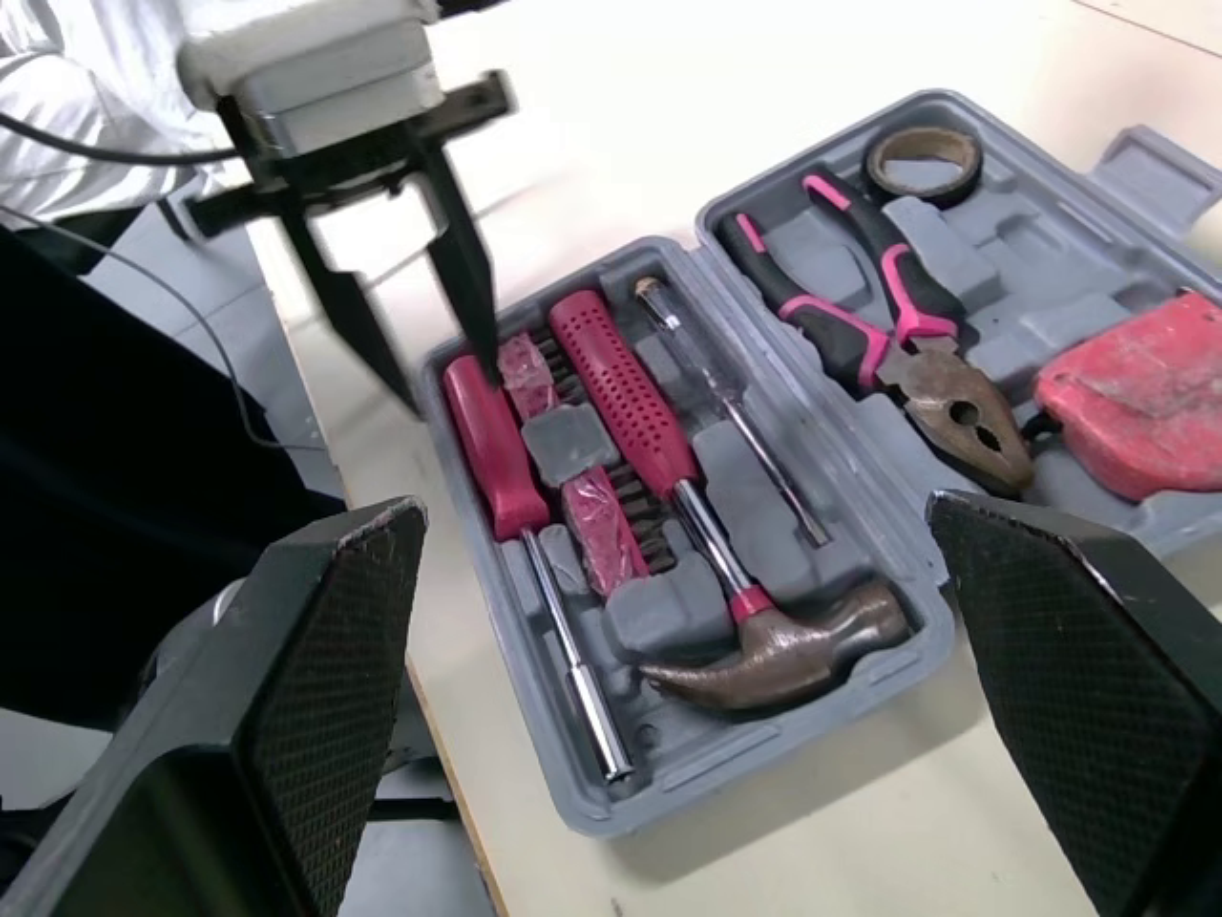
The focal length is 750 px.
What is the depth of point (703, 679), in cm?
21.0
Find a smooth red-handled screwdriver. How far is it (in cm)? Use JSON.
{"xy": [485, 459], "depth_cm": 27.0}
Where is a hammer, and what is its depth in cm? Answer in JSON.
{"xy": [783, 640], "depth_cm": 21.0}
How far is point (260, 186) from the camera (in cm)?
20.4
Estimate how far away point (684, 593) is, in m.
0.227
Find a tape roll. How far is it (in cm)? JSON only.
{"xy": [881, 170], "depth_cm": 29.8}
